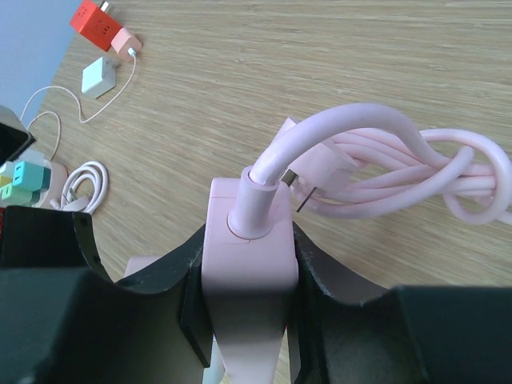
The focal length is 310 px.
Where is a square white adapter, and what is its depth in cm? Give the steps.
Location: (98, 76)
Opposite edges: (98, 58), (98, 96)
Size in pixels = 96 − 58 = 38 px
Real size ≈ 6.4 cm
Depth = focal length × real size ÷ size in pixels = 310 × 6.4 ÷ 38 = 52.2 cm
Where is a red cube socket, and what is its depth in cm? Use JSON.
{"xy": [90, 22], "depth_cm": 55.4}
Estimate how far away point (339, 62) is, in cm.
34.5
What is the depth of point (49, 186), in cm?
52.8
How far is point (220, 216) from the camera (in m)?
0.104
